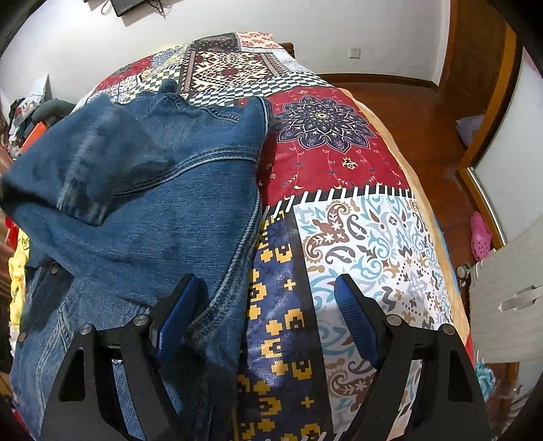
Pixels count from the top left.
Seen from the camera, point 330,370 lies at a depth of 9 cm.
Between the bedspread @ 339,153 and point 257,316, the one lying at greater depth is the bedspread @ 339,153.
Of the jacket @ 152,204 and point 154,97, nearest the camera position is the jacket @ 152,204.
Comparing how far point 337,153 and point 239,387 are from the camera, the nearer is point 239,387.
